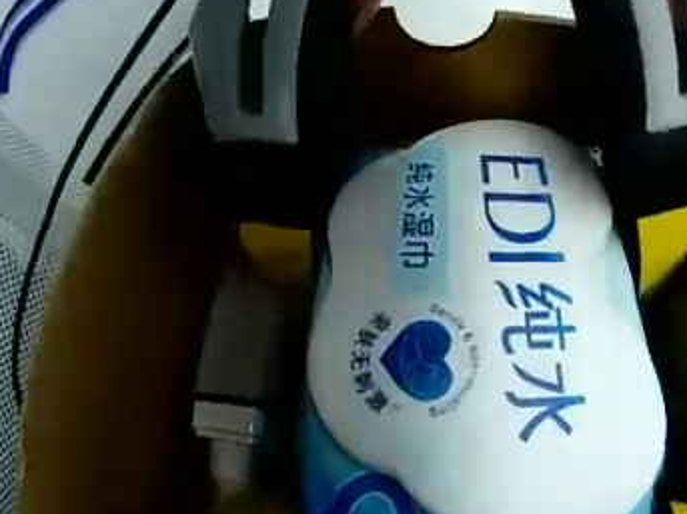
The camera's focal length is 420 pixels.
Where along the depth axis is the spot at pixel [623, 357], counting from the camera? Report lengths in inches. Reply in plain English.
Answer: Its depth is about 2.7 in.
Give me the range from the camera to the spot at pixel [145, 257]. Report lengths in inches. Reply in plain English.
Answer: Roughly 4.3 in from the viewpoint.
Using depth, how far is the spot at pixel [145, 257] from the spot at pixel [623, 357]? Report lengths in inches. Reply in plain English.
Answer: I'd say 4.7 in.
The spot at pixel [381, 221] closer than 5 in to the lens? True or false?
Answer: true
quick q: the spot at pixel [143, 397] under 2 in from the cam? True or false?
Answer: false
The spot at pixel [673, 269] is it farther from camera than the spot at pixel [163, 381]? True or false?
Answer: false
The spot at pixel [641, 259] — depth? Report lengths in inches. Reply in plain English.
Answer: I'd estimate 3.5 in.
